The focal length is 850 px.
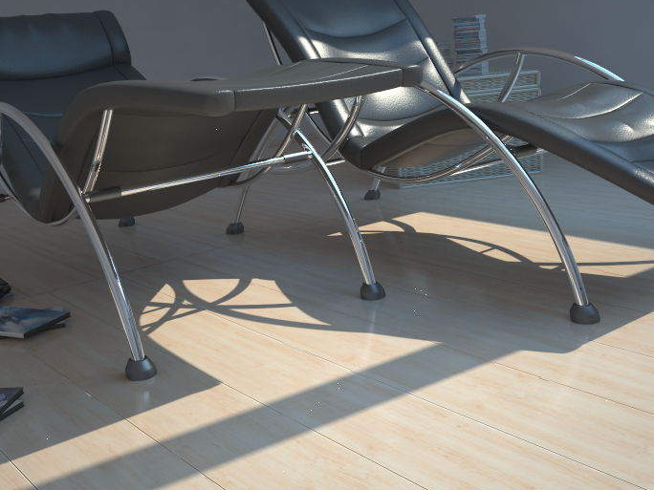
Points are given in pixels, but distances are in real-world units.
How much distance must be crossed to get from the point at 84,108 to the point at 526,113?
3.85 feet

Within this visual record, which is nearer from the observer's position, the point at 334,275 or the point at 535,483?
the point at 535,483

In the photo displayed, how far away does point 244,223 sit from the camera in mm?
3713

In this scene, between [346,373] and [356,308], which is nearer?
[346,373]

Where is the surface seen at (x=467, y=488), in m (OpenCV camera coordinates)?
(0.24, 0.42, 1.48)

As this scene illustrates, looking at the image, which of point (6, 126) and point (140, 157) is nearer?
point (140, 157)

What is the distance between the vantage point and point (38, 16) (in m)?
3.32

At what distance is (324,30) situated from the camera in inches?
125

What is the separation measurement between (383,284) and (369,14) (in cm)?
124

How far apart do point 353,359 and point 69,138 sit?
0.95 m

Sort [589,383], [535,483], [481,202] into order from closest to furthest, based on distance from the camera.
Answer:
[535,483]
[589,383]
[481,202]

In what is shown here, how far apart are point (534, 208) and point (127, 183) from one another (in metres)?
1.73

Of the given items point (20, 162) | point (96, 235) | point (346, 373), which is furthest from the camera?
point (20, 162)

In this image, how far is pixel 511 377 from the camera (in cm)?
190

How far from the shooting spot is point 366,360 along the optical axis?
2075mm

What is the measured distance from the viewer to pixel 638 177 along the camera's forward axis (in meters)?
2.08

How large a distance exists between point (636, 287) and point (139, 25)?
3.95m

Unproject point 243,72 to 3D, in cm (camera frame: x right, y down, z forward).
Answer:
(-59, -122, 593)

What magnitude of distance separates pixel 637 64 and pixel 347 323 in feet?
9.09

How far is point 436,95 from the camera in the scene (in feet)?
7.98

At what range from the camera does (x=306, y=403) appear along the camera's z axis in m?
1.87

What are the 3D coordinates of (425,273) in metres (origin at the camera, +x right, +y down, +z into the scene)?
(0.32, 0.09, 2.74)

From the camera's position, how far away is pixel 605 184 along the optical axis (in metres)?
3.83
